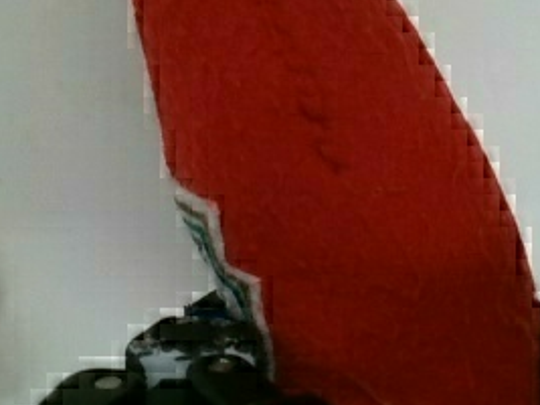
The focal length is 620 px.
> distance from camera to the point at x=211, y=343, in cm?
11.9
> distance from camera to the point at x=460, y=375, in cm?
12.7
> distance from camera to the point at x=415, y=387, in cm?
12.5
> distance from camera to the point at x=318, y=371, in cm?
12.4
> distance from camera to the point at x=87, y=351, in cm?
20.9
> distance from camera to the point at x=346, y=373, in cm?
12.4
